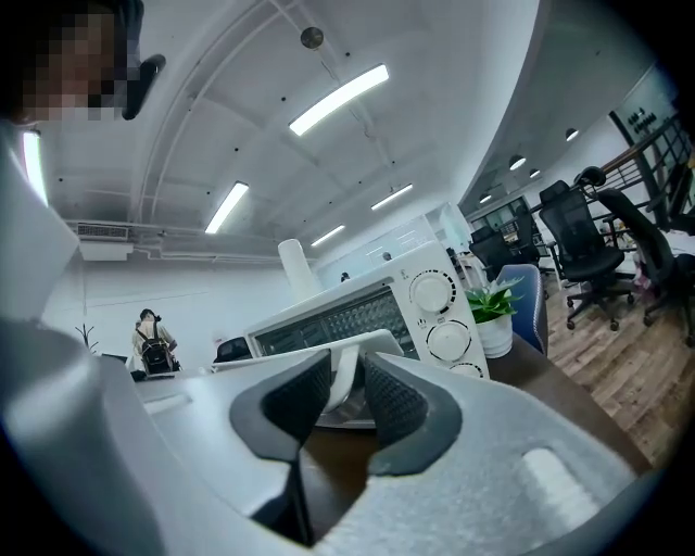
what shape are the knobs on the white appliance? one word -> round
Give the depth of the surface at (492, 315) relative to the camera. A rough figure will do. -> 0.2 m
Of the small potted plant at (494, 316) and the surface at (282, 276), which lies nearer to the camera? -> The small potted plant at (494, 316)
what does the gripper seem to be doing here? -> it seems to be gripping the handle on the door of a white toaster oven, probably to open or close it.
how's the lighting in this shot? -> it's bright, with long white ceiling lights on overhead.
